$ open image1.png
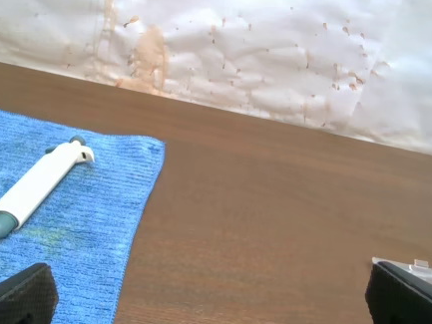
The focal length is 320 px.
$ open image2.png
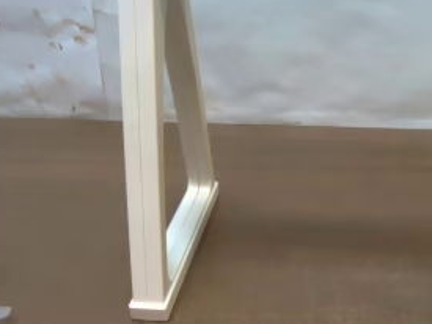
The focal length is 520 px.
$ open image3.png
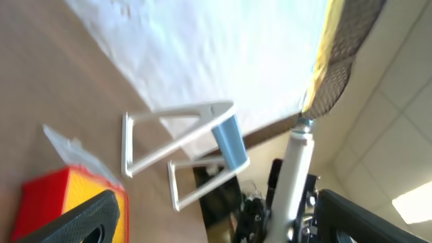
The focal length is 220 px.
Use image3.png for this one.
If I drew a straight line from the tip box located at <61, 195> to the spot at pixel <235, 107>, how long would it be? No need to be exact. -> It's about 34 centimetres.
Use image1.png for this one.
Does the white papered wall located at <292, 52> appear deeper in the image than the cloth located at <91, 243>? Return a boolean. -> true
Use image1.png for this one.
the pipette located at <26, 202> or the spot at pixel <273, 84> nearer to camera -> Should be the pipette located at <26, 202>.
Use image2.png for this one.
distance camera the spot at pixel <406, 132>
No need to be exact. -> 59 centimetres from the camera.
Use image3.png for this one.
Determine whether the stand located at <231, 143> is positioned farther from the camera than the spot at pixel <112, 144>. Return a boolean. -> true
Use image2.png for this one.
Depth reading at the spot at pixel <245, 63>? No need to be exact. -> Close to 61 centimetres.
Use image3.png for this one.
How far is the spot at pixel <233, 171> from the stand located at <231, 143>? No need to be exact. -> 15 centimetres or so.
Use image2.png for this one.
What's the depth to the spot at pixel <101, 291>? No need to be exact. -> Close to 38 centimetres.
